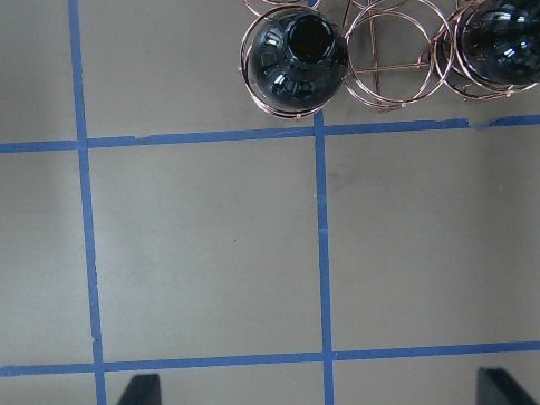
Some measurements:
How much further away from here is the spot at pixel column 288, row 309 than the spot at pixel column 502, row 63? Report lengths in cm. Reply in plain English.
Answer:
The front-to-back separation from the spot at pixel column 502, row 63 back to the spot at pixel column 288, row 309 is 18.3cm.
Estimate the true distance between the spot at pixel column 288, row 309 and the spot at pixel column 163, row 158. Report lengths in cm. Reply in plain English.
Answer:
Going straight from the spot at pixel column 288, row 309 to the spot at pixel column 163, row 158 covers 20.5cm.
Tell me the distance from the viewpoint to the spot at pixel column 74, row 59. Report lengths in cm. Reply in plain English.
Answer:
Measured from the camera, the spot at pixel column 74, row 59 is 52.5cm away.
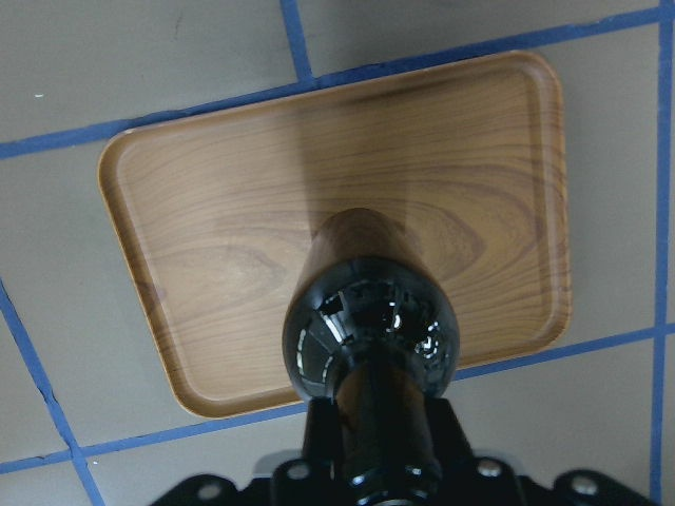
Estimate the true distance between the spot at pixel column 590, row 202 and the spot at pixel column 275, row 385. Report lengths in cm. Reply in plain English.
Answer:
Going straight from the spot at pixel column 590, row 202 to the spot at pixel column 275, row 385 covers 27.6cm.
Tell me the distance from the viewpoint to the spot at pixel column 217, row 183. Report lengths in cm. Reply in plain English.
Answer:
Measured from the camera, the spot at pixel column 217, row 183 is 33.2cm away.
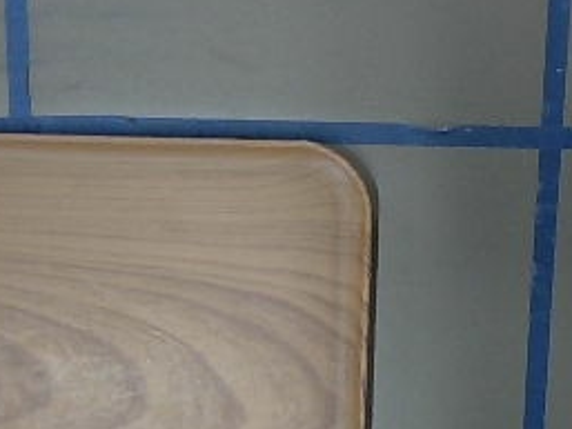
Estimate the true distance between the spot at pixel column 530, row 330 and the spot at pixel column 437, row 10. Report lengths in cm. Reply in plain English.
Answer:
Going straight from the spot at pixel column 530, row 330 to the spot at pixel column 437, row 10 covers 15.3cm.
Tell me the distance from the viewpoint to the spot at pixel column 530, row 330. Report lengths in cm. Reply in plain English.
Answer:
Measured from the camera, the spot at pixel column 530, row 330 is 47.6cm away.
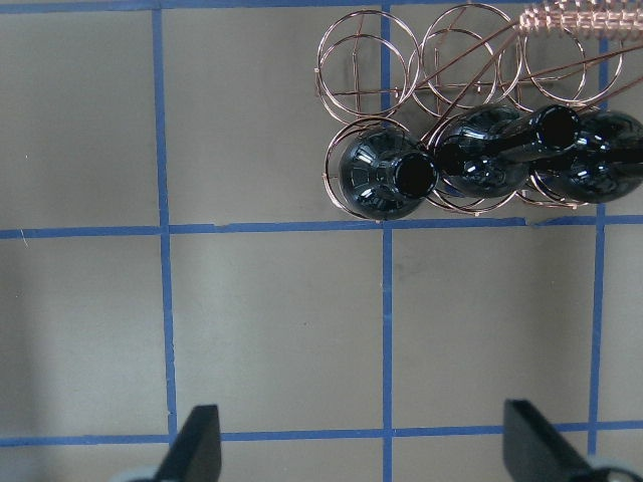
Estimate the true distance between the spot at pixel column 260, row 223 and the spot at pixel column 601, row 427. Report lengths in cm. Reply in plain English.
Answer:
Going straight from the spot at pixel column 260, row 223 to the spot at pixel column 601, row 427 covers 45.7cm.
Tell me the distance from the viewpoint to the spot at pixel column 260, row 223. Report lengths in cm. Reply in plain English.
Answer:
Measured from the camera, the spot at pixel column 260, row 223 is 50.8cm away.
